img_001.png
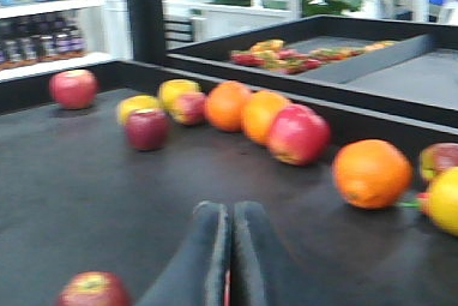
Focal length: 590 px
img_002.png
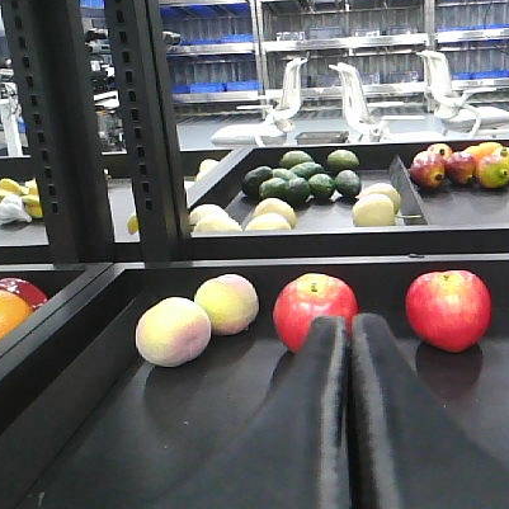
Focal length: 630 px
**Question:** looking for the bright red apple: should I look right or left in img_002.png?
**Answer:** Right

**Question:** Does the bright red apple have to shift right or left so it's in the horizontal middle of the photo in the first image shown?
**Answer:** Right

